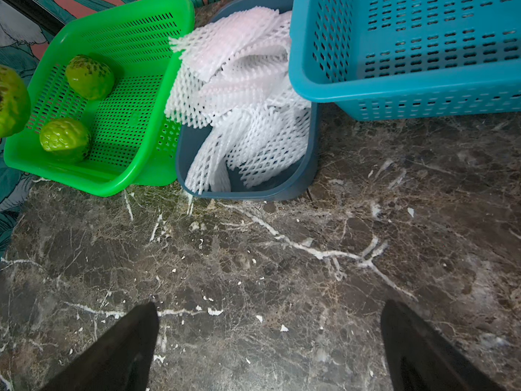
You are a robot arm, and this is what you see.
How far are the gripper fingertips from the blue basket at (x=399, y=15) (cm)?
Approximately 33.6 cm.
